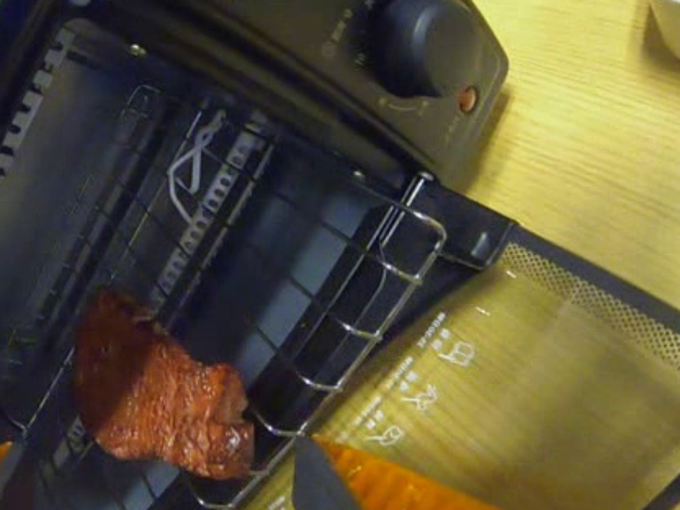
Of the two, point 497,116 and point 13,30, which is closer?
point 13,30

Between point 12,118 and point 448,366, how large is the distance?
18.2 centimetres

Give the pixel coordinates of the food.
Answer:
(159, 389)

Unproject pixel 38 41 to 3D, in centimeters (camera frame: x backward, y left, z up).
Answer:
(-9.2, 6.1, 5.3)

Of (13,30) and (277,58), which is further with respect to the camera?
(277,58)

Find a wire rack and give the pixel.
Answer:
[237, 280]

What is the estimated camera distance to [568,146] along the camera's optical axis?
210 millimetres

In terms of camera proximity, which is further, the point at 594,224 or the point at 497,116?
the point at 497,116

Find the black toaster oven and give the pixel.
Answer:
(139, 116)

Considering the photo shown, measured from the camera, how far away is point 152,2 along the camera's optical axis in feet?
0.338

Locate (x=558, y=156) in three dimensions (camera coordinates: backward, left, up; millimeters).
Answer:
(-212, -96, 45)

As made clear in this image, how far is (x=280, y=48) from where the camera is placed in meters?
0.128

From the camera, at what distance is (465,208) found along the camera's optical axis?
7.20 inches

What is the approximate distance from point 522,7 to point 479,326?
172 mm

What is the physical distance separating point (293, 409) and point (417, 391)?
0.056 metres

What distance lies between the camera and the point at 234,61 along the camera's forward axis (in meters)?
0.125

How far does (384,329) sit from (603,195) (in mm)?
109

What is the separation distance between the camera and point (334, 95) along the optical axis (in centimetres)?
14.8

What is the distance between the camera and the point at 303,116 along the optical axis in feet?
0.492

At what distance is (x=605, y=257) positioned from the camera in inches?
7.54
